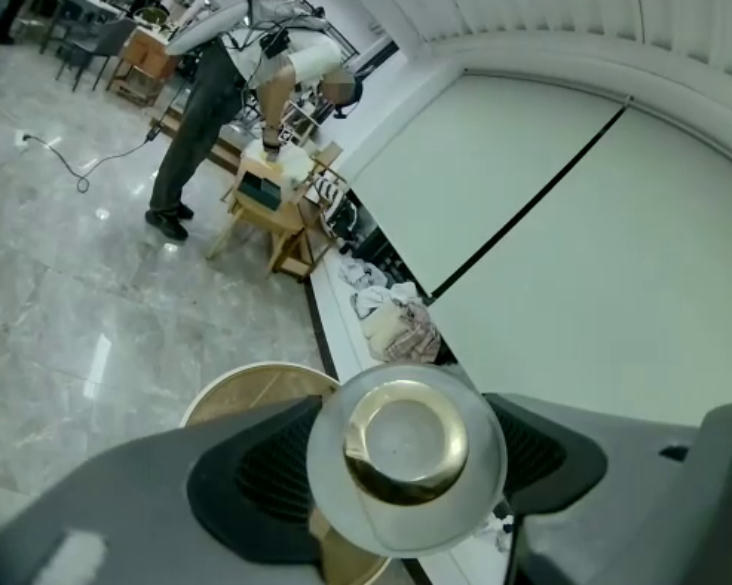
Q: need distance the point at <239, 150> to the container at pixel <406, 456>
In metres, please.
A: roughly 3.501 m
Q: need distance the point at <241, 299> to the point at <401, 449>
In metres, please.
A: roughly 1.486 m
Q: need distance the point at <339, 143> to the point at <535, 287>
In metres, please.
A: roughly 2.820 m
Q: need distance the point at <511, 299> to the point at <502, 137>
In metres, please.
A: roughly 1.182 m
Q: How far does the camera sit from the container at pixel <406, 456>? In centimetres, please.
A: The depth is 8.3 cm.
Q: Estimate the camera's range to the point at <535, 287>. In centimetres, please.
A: 84.6 cm, roughly.
